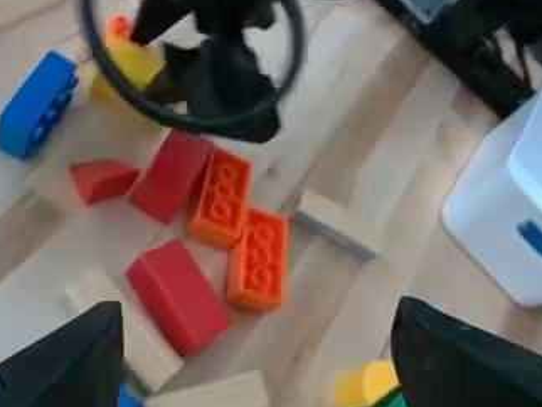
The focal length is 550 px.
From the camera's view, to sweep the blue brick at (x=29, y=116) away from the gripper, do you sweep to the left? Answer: yes
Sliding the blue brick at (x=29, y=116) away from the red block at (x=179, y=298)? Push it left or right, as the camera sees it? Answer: left
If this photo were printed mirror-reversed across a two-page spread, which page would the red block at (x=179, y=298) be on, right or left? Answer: right
